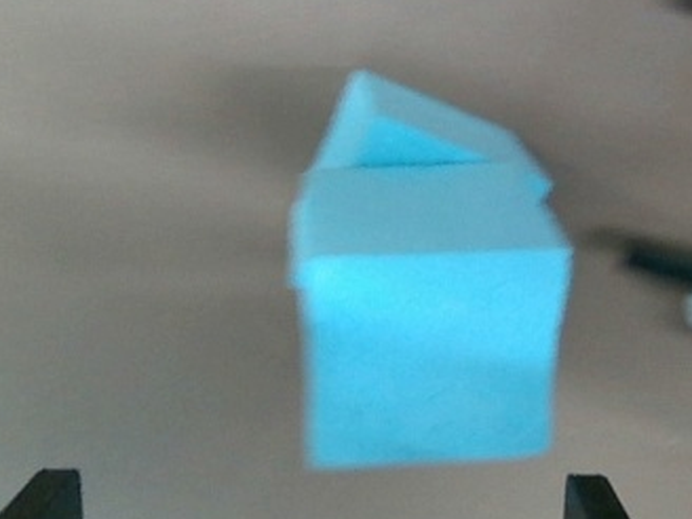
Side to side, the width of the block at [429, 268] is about 0.06 m.
